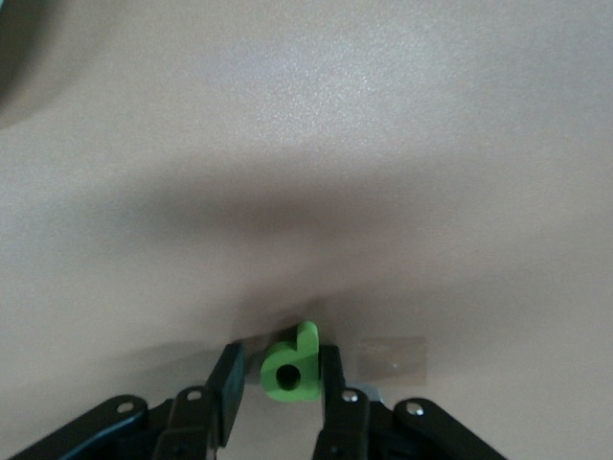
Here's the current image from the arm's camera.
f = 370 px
Measured from the camera, pixel (x=395, y=98) is 13.6 centimetres away.
Pixel (x=310, y=354) lies at a distance from pixel (x=301, y=439) of about 4.8 centimetres.
A string stretched from pixel (x=518, y=373) to pixel (x=395, y=98) would measure 12.6 centimetres.
